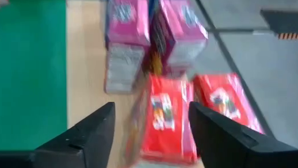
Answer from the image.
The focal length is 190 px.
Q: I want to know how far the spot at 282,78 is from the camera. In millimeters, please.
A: 1775
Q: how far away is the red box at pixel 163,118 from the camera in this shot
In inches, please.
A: 5.9
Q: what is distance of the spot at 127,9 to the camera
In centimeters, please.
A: 20.1
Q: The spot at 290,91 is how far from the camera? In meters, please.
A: 1.707
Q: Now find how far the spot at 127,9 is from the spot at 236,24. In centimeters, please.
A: 217.3
